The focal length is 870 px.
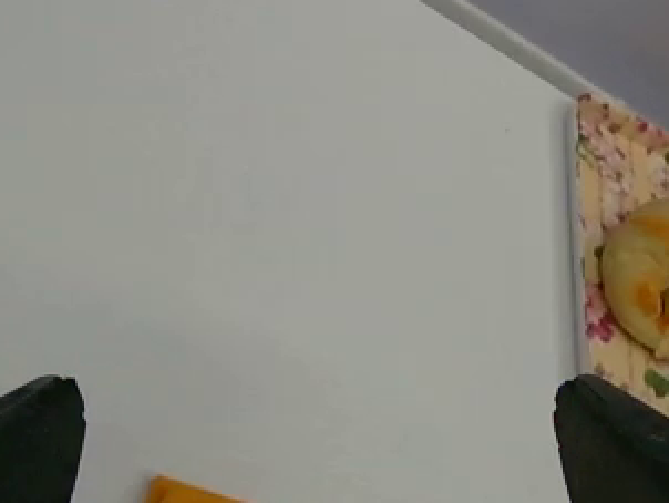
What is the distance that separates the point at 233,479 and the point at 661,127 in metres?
0.48

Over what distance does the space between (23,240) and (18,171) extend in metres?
0.03

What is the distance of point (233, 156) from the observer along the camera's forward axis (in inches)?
17.95

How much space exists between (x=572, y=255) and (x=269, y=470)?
10.60 inches

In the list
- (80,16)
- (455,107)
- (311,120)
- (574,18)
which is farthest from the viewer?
(574,18)

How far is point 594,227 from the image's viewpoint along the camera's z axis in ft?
1.90

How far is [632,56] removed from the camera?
64.6 cm

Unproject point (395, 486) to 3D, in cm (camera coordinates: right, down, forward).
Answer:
(3.0, 11.6, 42.4)

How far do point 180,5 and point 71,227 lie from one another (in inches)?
6.06

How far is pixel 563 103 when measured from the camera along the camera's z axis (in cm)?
62.9

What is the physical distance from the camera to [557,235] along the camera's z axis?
0.56m

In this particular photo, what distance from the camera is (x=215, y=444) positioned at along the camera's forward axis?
0.39 m

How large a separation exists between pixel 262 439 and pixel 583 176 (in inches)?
12.44

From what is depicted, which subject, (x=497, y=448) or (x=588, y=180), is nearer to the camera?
(x=497, y=448)

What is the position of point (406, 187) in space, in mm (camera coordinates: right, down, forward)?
(42, -37, 512)

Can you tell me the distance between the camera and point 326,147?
492 millimetres

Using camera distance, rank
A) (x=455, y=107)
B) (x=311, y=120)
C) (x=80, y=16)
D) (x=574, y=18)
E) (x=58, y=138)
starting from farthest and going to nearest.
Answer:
(x=574, y=18), (x=455, y=107), (x=311, y=120), (x=80, y=16), (x=58, y=138)

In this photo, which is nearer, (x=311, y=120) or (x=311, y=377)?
(x=311, y=377)

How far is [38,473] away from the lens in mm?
130

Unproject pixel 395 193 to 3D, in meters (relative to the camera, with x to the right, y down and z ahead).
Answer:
(0.035, -0.033, 0.504)

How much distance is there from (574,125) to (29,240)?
391 mm

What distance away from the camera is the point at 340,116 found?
0.51 metres

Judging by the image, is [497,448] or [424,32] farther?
[424,32]
